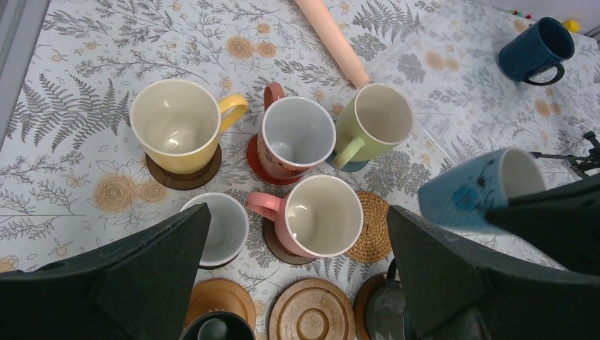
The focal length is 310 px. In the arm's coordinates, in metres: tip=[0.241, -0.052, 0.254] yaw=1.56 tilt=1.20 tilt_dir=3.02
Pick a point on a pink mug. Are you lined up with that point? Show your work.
Pink mug: pixel (315, 215)
Going straight down, the gripper lands at: (242, 247)
Error right in the image ≈ 0.089 m
Error up in the image ≈ 0.042 m
Image right, in the arm's axes = (cos(yaw), sin(yaw)) = (cos(1.56), sin(1.56)) = (0.011, 1.000)
Image up, in the arm's axes = (-sin(yaw), cos(yaw)) = (-1.000, 0.011)
Move = error right × image right + error up × image up = 0.089 × (0.011, 1.000) + 0.042 × (-1.000, 0.011) = (-0.041, 0.089) m
New position = tip + move = (0.241, -0.052) + (-0.041, 0.089) = (0.200, 0.037) m
Length of the move = √((-0.041)² + 0.089²) = 0.098 m
Lined up (within 0.02 m)? 0.098 ≥ 0.02, so no
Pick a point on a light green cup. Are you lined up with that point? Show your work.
Light green cup: pixel (376, 120)
Going straight down, the gripper lands at: (242, 247)
Error right in the image ≈ 0.170 m
Error up in the image ≈ 0.176 m
Image right, in the arm's axes = (cos(yaw), sin(yaw)) = (cos(1.56), sin(1.56)) = (0.011, 1.000)
Image up, in the arm's axes = (-sin(yaw), cos(yaw)) = (-1.000, 0.011)
Move = error right × image right + error up × image up = 0.170 × (0.011, 1.000) + 0.176 × (-1.000, 0.011) = (-0.174, 0.172) m
New position = tip + move = (0.241, -0.052) + (-0.174, 0.172) = (0.067, 0.120) m
Length of the move = √((-0.174)² + 0.172²) = 0.245 m
Lined up (within 0.02 m)? 0.245 ≥ 0.02, so no
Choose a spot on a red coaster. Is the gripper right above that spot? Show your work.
Red coaster: pixel (250, 149)
Going straight down, the gripper lands at: (242, 247)
Error right in the image ≈ 0.003 m
Error up in the image ≈ 0.129 m
Image right, in the arm's axes = (cos(yaw), sin(yaw)) = (cos(1.56), sin(1.56)) = (0.011, 1.000)
Image up, in the arm's axes = (-sin(yaw), cos(yaw)) = (-1.000, 0.011)
Move = error right × image right + error up × image up = 0.003 × (0.011, 1.000) + 0.129 × (-1.000, 0.011) = (-0.129, 0.004) m
New position = tip + move = (0.241, -0.052) + (-0.129, 0.004) = (0.112, -0.048) m
Length of the move = √((-0.129)² + 0.004²) = 0.129 m
Lined up (within 0.02 m)? 0.129 ≥ 0.02, so no
